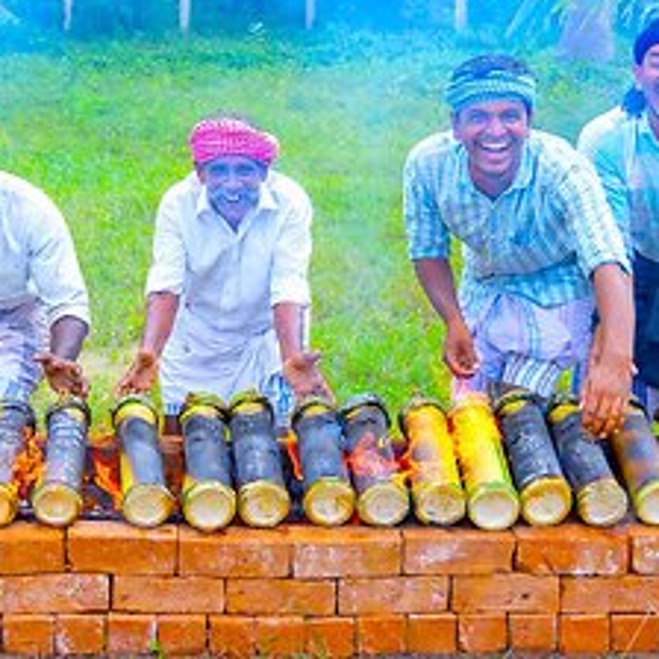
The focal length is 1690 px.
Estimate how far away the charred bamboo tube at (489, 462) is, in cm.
433.0
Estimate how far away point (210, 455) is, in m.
4.277
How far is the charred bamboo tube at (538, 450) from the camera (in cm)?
430.5
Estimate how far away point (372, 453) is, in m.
4.377
